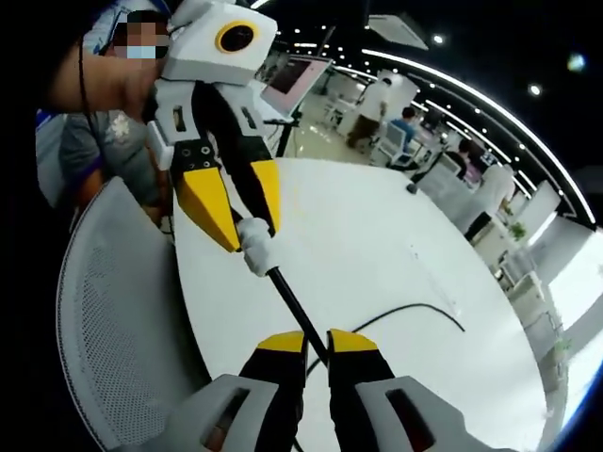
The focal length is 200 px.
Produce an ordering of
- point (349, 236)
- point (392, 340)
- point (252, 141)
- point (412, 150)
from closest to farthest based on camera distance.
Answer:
point (252, 141), point (392, 340), point (349, 236), point (412, 150)

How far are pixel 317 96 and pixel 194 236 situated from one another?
573.7 cm

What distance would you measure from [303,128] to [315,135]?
0.295 m

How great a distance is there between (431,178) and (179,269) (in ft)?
4.293

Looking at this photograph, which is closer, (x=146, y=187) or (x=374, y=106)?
(x=146, y=187)

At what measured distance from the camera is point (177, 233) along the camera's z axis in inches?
12.84

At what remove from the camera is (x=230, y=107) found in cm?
11.8

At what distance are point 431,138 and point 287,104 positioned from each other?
3.408 meters

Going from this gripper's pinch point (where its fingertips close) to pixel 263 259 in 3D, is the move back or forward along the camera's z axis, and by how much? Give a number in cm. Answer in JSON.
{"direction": "back", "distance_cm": 1.9}

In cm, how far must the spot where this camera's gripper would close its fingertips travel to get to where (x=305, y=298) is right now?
21.9

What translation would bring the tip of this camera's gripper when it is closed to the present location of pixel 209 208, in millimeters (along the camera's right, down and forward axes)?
(-56, -75, -31)

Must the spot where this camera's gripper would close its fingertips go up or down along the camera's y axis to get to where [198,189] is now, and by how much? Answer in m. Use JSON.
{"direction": "up", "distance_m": 0.085}

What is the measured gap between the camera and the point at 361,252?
0.472 meters

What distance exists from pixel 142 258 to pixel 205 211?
0.248m

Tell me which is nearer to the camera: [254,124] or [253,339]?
[254,124]

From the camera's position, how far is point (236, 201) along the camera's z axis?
0.443 m

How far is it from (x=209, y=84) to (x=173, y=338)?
1.044 ft

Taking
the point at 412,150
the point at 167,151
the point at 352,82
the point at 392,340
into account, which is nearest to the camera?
the point at 167,151

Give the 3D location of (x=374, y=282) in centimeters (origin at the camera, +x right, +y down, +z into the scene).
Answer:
(14.3, 10.9, 41.8)

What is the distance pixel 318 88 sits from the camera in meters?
4.612

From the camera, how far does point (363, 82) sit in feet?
13.433

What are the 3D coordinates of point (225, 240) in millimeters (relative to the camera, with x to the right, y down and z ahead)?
(-46, 4, 102)

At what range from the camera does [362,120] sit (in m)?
3.061

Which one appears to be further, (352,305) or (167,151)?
(352,305)

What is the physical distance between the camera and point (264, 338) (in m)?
0.263

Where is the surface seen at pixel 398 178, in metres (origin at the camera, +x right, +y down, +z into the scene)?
(0.499, -0.315, 1.024)

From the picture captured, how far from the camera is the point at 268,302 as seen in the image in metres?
0.307
